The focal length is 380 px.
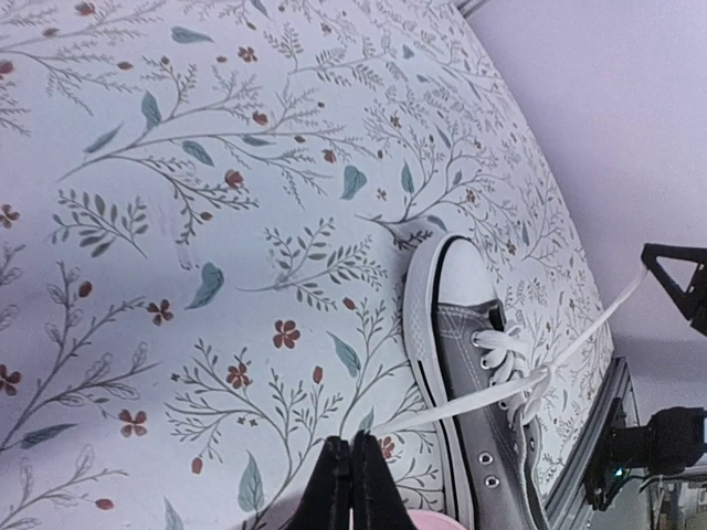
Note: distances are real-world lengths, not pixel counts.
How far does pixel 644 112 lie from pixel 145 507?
730 millimetres

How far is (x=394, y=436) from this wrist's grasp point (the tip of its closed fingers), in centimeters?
14.3

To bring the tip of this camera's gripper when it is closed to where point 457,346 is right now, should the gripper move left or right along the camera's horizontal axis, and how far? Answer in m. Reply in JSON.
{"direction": "right", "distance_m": 0.066}

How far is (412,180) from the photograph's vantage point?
12.08 inches

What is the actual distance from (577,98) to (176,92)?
2.000 feet

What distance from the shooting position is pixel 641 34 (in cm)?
40.1

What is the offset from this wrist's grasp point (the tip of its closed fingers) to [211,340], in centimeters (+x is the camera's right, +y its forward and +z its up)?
(-6.9, 8.1, 1.2)

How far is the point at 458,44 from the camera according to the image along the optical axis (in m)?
0.494

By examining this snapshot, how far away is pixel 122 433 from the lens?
0.441 ft

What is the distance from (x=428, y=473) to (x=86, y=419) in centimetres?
21.0

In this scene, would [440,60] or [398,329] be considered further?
[440,60]

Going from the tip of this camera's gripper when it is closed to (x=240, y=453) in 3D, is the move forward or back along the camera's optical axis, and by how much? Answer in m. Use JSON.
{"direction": "forward", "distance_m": 0.070}

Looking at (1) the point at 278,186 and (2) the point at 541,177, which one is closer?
(1) the point at 278,186

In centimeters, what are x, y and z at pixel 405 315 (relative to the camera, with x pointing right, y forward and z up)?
(3.7, 24.5, -3.7)

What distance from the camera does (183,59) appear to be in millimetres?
210

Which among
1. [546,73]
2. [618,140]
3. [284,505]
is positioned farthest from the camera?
[546,73]

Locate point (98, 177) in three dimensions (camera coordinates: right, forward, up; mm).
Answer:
(-128, 161, 42)

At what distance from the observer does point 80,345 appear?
136 mm

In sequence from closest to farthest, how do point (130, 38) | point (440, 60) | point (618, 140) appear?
point (130, 38) < point (440, 60) < point (618, 140)

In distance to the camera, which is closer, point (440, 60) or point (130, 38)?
point (130, 38)

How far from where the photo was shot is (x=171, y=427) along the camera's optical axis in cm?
14.9

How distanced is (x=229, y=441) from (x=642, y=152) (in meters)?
0.661

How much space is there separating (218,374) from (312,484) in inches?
4.60

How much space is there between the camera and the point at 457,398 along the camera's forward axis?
0.720 feet

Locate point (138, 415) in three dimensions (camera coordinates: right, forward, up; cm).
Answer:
(-9.5, 14.2, -7.0)

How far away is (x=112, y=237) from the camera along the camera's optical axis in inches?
6.22

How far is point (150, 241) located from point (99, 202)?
0.111ft
